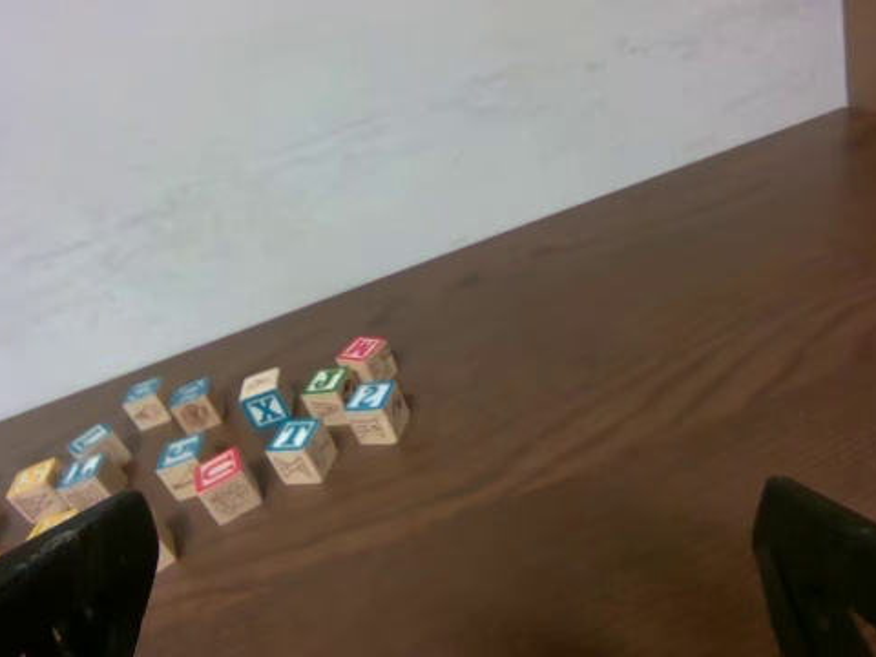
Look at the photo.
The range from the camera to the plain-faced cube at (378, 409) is 37.6 cm.
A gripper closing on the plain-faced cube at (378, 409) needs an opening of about 4.0 cm.
